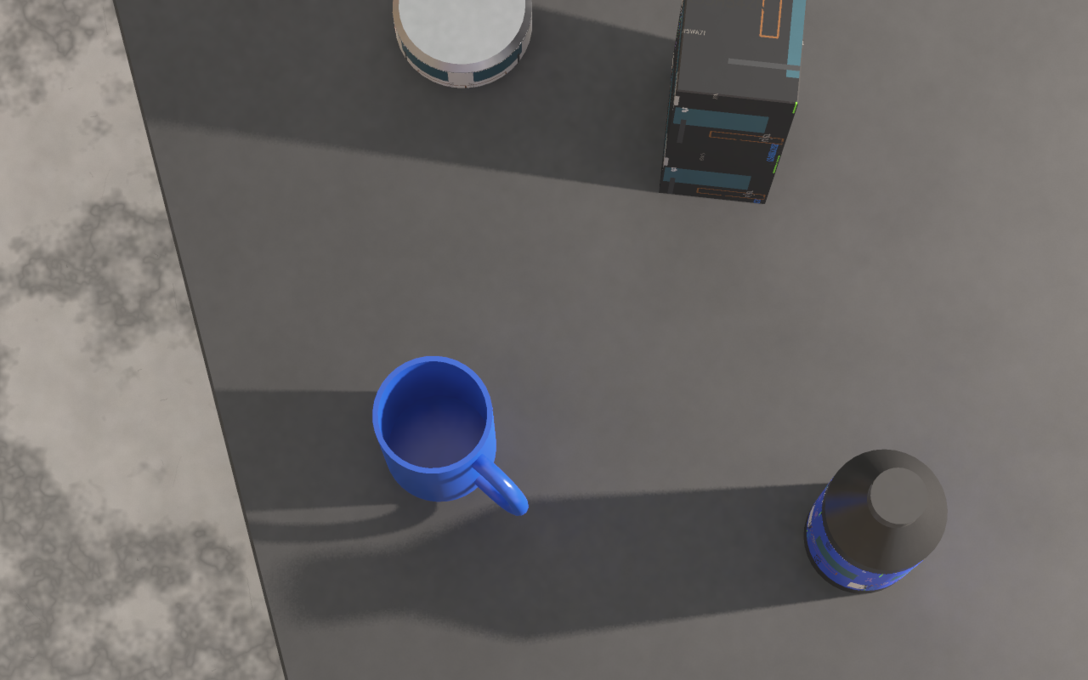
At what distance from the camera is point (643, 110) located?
1.35m

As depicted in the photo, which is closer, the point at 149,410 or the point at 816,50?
the point at 816,50

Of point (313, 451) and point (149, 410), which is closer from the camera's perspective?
point (313, 451)

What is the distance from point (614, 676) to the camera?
1.26 metres

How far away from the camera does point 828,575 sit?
1260 millimetres

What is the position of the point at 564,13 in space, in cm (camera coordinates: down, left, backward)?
(-20.4, -1.3, -136.3)

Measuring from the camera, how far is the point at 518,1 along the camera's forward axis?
4.353 feet

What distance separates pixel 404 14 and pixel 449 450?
26.6cm

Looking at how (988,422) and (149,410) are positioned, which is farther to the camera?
(149,410)

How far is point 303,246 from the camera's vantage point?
132.7cm

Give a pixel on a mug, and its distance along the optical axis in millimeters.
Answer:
[441,433], 1295 millimeters

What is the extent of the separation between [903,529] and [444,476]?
0.25m

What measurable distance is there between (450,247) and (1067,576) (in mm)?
414

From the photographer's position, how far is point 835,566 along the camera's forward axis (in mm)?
1227

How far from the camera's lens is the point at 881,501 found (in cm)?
114.3

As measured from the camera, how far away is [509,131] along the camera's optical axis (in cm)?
134.4

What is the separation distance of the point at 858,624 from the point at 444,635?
0.24 metres

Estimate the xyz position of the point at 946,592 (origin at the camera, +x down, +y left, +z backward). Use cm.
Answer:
(14.7, -23.5, -127.7)
